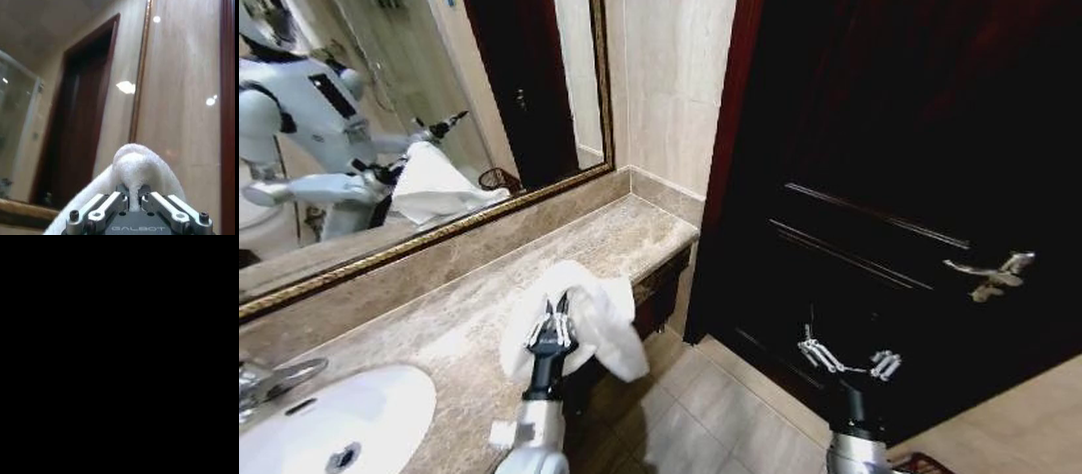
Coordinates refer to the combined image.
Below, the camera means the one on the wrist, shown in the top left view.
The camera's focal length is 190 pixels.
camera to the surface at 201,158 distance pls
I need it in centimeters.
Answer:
Looks like 79 cm.
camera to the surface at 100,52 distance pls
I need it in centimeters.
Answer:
Looks like 177 cm.
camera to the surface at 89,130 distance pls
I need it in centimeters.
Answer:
Looks like 149 cm.
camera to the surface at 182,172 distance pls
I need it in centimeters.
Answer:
Looks like 82 cm.
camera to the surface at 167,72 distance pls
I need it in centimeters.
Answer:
Looks like 107 cm.
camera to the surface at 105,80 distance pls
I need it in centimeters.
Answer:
Looks like 143 cm.
